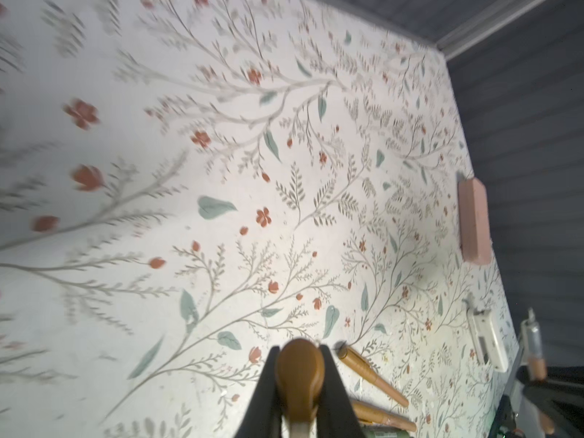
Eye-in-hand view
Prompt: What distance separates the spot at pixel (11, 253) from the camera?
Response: 13.3 cm

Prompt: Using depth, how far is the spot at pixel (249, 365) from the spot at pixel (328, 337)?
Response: 8.9 cm

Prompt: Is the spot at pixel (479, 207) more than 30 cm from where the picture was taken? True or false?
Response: true

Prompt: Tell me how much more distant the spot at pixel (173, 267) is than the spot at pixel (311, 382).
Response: 12.2 cm

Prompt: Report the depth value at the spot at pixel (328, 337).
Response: 25.1 cm

